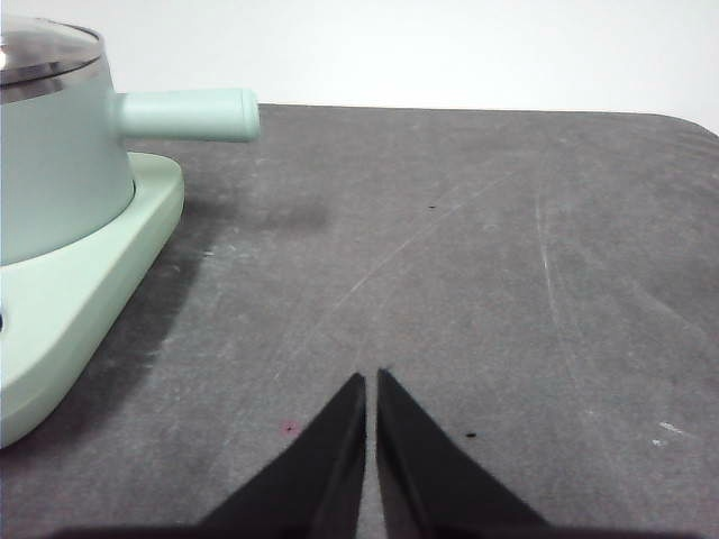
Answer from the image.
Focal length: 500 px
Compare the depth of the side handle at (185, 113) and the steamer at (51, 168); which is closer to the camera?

The steamer

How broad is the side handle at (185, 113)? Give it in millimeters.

28 mm

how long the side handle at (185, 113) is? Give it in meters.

0.079 m

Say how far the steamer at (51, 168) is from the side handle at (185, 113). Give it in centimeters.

7.8 cm

